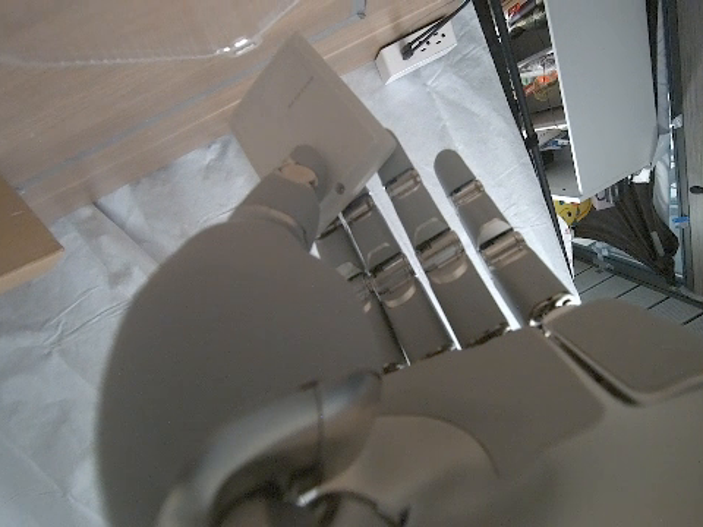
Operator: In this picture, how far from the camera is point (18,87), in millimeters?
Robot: 255 millimeters
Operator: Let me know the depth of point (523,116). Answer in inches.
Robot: 29.5 inches
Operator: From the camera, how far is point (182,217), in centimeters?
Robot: 73.8 centimeters
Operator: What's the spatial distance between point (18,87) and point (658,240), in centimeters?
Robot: 268.5 centimeters
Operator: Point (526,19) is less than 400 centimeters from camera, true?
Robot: yes
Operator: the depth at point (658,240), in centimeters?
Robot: 184.8 centimeters
